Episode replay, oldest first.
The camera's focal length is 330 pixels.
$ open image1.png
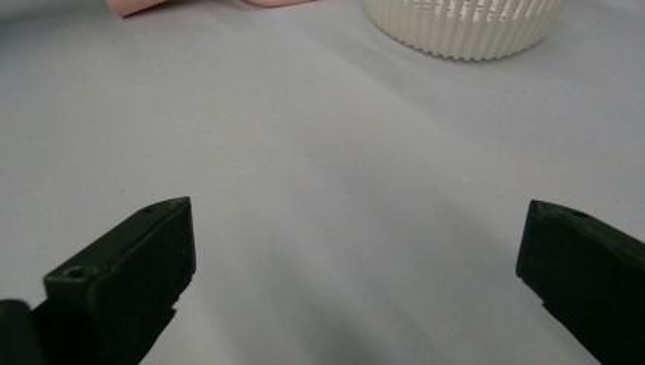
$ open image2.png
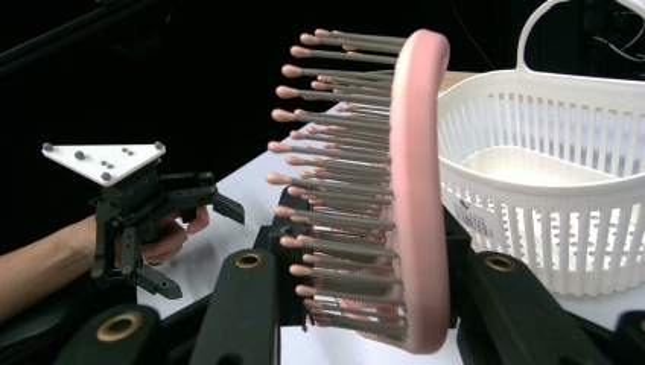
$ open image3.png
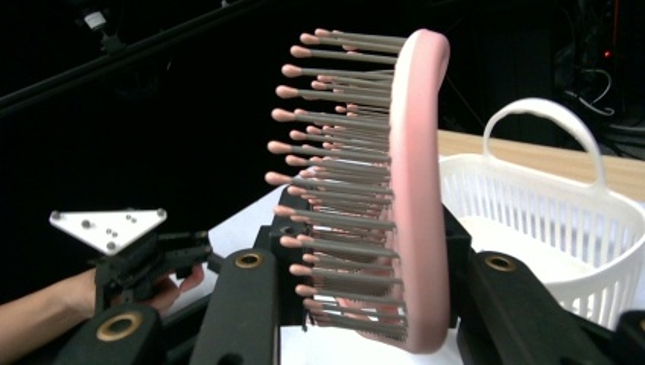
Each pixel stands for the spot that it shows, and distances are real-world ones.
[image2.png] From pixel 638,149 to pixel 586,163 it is 38 millimeters.
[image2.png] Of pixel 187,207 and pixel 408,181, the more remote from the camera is pixel 187,207.
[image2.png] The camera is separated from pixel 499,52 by 1358 millimeters.
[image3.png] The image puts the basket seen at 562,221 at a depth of 251 millimeters.
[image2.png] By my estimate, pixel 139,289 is 406 millimeters from the camera.
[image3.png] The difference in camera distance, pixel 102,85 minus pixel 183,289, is 540 millimeters.
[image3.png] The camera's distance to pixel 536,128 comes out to 1294 millimeters.
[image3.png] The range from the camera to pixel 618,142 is 1352 millimeters.
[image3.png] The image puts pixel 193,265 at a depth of 371 millimeters.
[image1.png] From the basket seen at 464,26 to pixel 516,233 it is 131 millimeters.
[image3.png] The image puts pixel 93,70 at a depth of 881 millimeters.
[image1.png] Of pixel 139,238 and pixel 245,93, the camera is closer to pixel 139,238.
